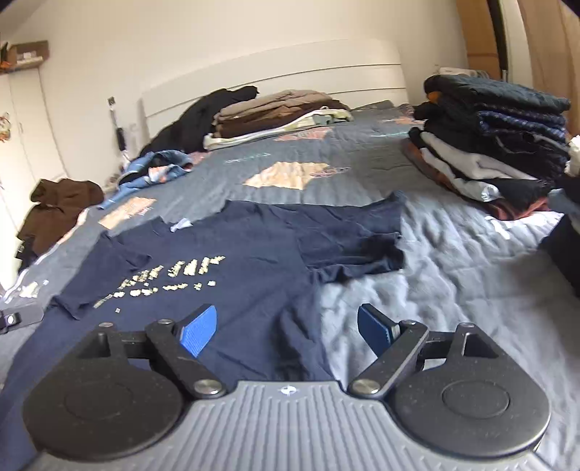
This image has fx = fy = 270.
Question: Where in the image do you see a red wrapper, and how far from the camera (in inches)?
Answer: no red wrapper in view

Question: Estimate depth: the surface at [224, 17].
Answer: roughly 49.5in

